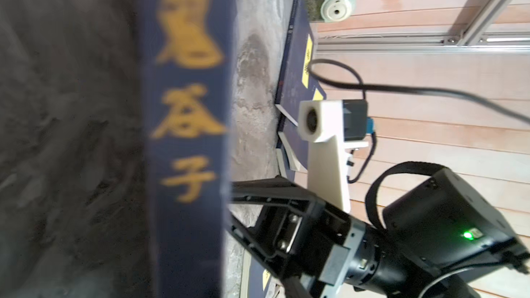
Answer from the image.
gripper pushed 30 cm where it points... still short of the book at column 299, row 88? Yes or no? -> yes
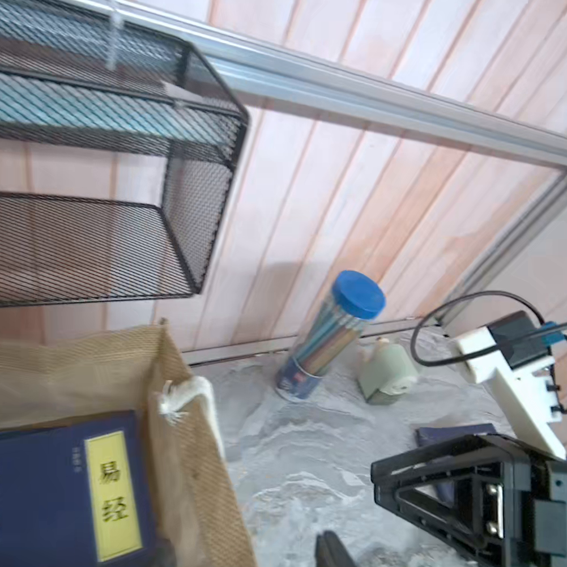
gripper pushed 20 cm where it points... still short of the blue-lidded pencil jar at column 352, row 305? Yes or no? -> yes
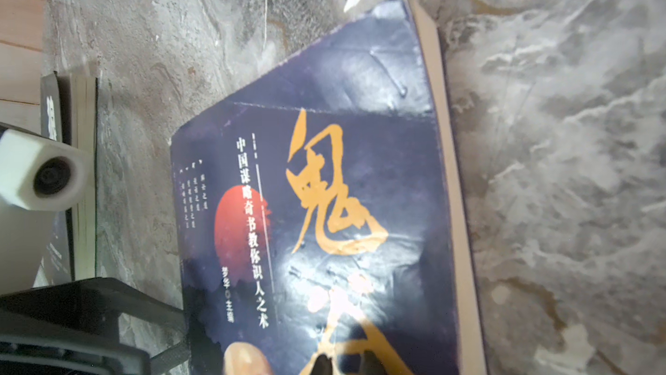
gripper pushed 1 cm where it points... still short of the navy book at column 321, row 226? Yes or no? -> yes
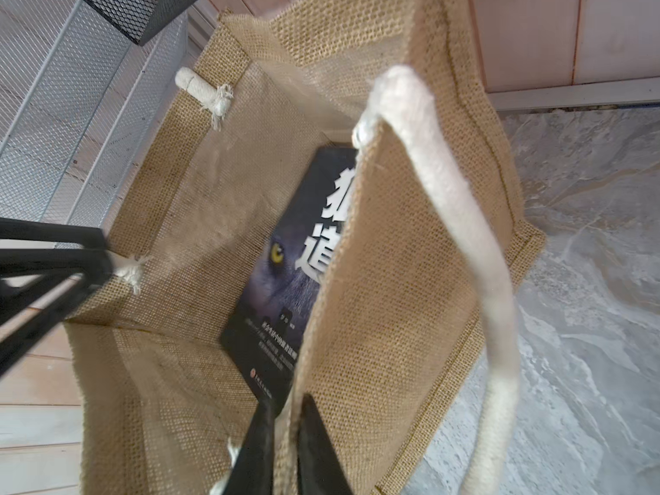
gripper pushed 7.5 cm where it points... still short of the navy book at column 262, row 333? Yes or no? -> yes
